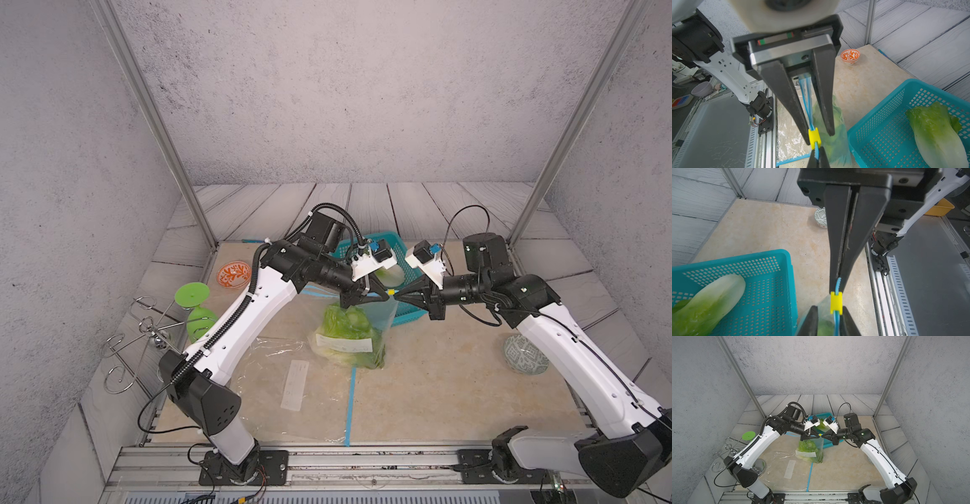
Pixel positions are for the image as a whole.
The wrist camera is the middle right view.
<question>Distance from the jaw tips to the basket @ <766, 278> along the approach axis? Give it in millimetres.</question>
<answer>239</answer>
<question>lateral offset of the basket @ <766, 278> from the gripper fingers? Give it in millimetres.</question>
<answer>left by 211</answer>
